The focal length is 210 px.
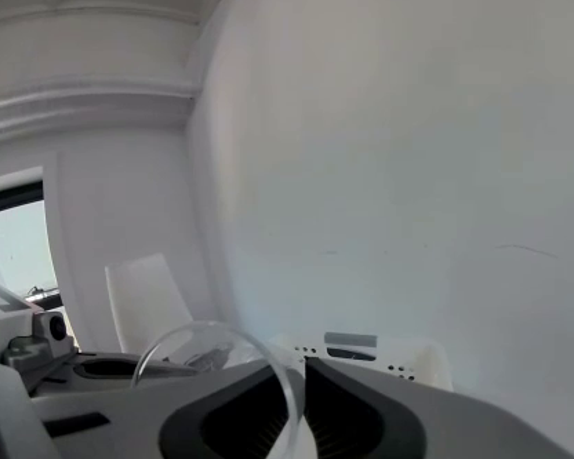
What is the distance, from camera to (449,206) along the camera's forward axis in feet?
1.046

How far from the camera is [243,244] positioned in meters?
0.953

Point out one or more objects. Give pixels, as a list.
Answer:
- clear cup (213, 356)

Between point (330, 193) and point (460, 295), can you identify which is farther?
point (330, 193)

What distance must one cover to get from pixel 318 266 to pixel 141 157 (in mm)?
1546

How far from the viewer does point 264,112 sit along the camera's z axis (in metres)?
0.701

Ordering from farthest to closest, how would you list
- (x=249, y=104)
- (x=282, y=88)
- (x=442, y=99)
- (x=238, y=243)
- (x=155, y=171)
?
(x=155, y=171) > (x=238, y=243) > (x=249, y=104) > (x=282, y=88) > (x=442, y=99)

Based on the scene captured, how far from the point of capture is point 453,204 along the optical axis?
0.313 metres

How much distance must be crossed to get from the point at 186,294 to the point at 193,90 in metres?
1.425

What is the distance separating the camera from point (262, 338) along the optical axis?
3.184 feet

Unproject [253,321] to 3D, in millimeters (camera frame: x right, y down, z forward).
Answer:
(-184, 483, 1024)

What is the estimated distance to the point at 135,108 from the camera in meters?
1.193

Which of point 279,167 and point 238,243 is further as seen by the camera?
point 238,243

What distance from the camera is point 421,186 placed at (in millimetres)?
356

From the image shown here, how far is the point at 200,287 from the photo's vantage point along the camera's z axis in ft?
5.074

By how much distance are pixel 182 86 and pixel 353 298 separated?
1.501 meters

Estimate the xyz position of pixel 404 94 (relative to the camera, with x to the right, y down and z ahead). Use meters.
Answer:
(0.227, -0.277, 0.349)

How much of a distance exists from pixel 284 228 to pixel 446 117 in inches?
20.90
